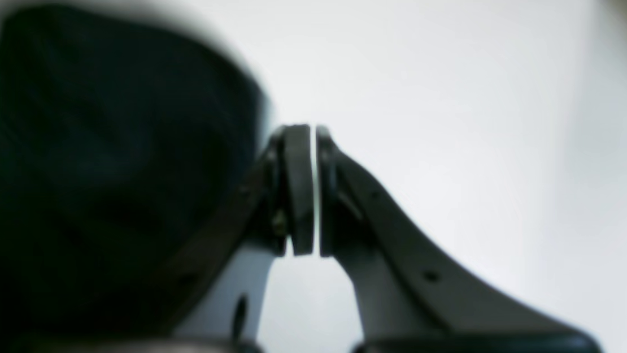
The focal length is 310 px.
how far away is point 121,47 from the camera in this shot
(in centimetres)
21.2
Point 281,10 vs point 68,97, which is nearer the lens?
point 68,97
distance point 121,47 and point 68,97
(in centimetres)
4.8
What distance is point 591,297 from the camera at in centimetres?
19.1
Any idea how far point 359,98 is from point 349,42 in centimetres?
5.1
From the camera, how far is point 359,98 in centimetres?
22.0
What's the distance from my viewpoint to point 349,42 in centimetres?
23.6
